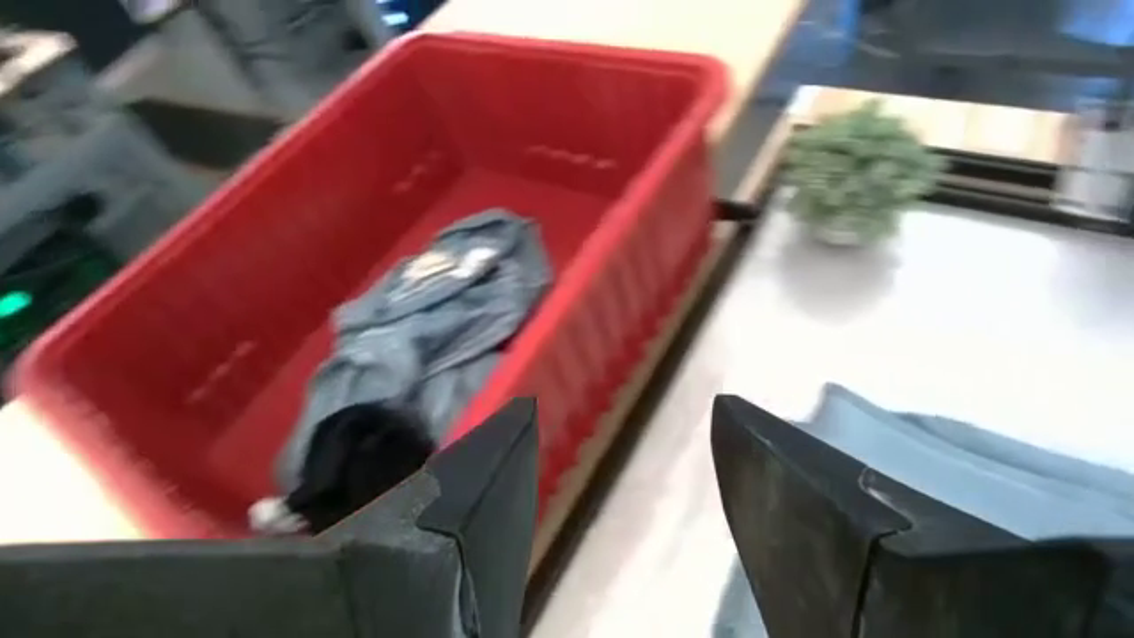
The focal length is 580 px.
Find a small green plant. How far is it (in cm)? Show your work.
Pixel: (860, 169)
Edge pixels: (801, 127), (896, 218)
Apparent size = √((896 - 801)² + (218 - 127)²) = 132 px
True size ≈ 13.1 cm
Distance from the camera = focal length × true size / apparent size = 580 × 13.1 / 132 = 57.6 cm
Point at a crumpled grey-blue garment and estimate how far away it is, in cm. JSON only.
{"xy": [427, 328], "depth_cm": 59.5}
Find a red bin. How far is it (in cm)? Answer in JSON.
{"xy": [534, 62], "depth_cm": 62.3}
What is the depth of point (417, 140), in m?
0.751
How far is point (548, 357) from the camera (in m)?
0.418
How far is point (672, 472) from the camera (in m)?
0.543
